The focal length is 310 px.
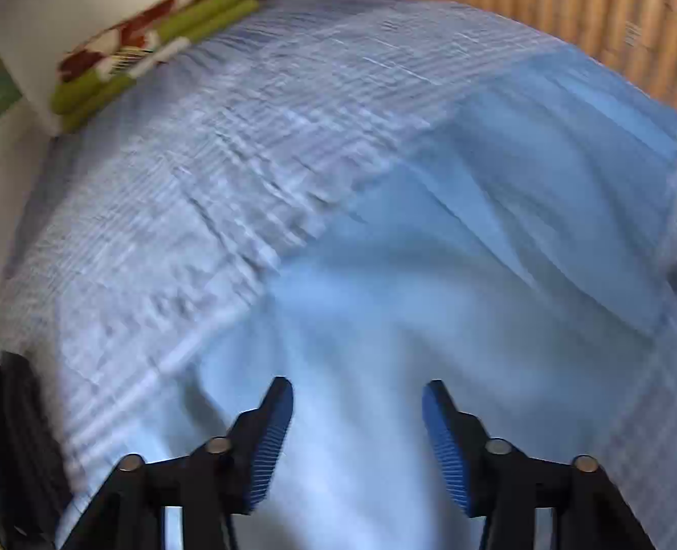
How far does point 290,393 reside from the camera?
0.10 m

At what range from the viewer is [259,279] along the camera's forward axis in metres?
0.21

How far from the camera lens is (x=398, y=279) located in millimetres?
185

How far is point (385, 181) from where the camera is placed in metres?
0.23

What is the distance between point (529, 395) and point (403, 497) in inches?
3.34

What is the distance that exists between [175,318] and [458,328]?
195mm

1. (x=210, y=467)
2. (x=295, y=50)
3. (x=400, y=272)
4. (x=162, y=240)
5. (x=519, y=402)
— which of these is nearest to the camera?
(x=210, y=467)

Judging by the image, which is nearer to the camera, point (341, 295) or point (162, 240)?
point (341, 295)

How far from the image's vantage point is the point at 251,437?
0.08 meters

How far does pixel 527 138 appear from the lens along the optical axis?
223mm

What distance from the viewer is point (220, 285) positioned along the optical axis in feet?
0.70

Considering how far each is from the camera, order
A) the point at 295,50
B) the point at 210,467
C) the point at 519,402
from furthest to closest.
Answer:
the point at 295,50, the point at 519,402, the point at 210,467

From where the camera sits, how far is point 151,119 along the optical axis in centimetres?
46.2

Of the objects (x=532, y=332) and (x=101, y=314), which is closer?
(x=532, y=332)

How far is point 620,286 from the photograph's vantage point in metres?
0.14

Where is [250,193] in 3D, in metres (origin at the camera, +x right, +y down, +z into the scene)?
(-0.075, -0.070, 0.254)

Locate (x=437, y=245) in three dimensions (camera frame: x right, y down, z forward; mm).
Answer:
(62, -19, 190)

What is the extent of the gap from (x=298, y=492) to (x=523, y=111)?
14.48 inches

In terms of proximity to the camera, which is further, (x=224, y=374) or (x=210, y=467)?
(x=224, y=374)

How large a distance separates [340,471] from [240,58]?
2.253 feet

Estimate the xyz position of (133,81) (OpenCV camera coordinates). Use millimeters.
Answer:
(-787, -751, 828)

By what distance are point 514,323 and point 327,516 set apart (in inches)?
5.82

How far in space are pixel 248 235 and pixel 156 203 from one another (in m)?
0.15
